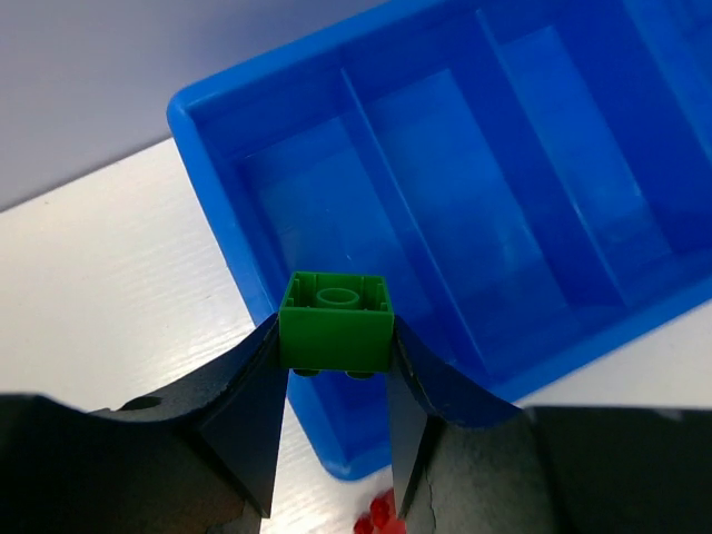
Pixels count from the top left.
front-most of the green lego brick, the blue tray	the green lego brick
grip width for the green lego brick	3.2 cm
